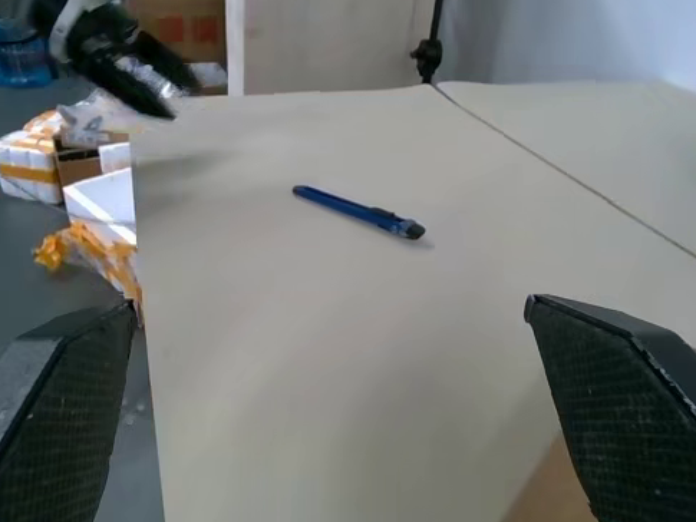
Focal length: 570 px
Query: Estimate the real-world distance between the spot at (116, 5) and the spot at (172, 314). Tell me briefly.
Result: 271 mm or so.
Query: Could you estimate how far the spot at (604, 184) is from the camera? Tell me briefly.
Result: The depth is 542 mm.
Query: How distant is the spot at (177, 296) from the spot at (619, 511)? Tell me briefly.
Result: roughly 314 mm
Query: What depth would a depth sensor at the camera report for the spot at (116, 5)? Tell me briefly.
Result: It's 444 mm away.
